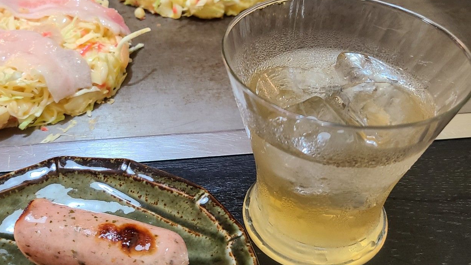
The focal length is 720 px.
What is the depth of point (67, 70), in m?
0.488
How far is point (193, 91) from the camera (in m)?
0.520
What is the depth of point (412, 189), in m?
0.405
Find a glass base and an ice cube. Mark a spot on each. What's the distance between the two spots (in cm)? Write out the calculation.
Glass base: pixel (313, 253), depth: about 35.7 cm
Ice cube: pixel (382, 104), depth: about 35.4 cm
Difference in the image plane: about 8.1 cm
Depth difference = 35.7 - 35.4 = 0.3 cm
Distance = sqrt(difference in the image plane^2 + depth difference^2) = sqrt(8.1^2 + 0.3^2) = 8.1 cm
